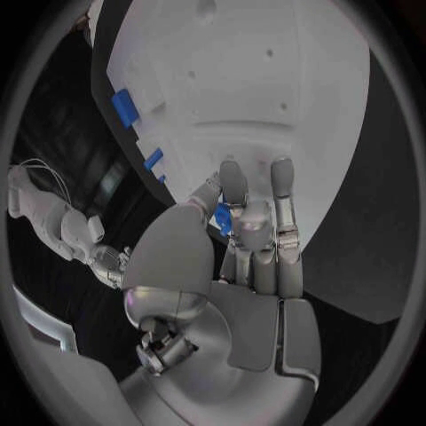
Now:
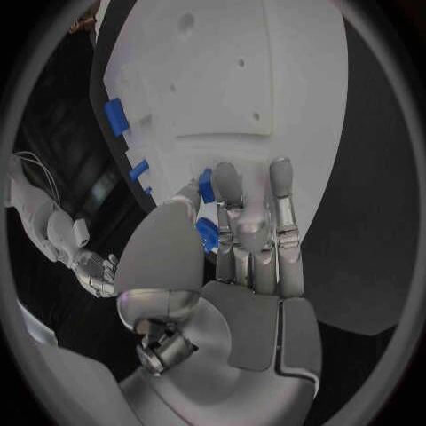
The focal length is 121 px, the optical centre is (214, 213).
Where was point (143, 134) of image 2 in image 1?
[156, 123]
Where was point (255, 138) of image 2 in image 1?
[280, 127]
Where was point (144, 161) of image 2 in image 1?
[158, 150]
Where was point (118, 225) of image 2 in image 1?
[130, 215]
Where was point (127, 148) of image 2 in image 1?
[137, 138]
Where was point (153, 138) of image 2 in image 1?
[167, 127]
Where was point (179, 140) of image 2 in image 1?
[198, 128]
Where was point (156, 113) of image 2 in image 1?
[171, 101]
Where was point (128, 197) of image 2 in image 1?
[138, 186]
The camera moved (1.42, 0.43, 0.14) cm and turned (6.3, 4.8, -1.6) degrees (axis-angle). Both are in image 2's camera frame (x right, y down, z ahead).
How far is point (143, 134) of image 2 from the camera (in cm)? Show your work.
In image 1: (156, 123)
Lens distortion: too large to triangulate
Depth by eye ≈ 17.7 cm
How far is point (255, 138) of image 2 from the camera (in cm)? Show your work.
In image 1: (280, 127)
Lens distortion: too large to triangulate
Depth by eye ≈ 8.7 cm
